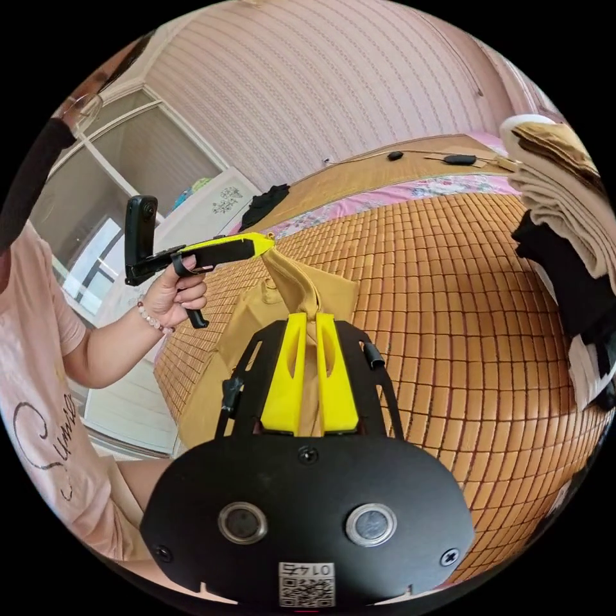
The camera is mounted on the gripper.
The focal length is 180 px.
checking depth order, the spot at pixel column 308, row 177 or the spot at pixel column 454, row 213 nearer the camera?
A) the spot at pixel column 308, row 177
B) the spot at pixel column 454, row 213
B)
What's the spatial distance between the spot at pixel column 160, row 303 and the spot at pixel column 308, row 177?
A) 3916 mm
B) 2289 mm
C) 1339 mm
C)
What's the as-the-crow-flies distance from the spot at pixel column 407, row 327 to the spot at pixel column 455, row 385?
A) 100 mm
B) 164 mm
A)
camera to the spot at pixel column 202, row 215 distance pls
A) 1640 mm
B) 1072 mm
B)
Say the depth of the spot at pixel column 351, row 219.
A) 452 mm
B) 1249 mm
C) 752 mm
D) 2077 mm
A)
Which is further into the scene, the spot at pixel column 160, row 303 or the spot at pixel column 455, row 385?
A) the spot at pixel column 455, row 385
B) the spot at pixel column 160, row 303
B)
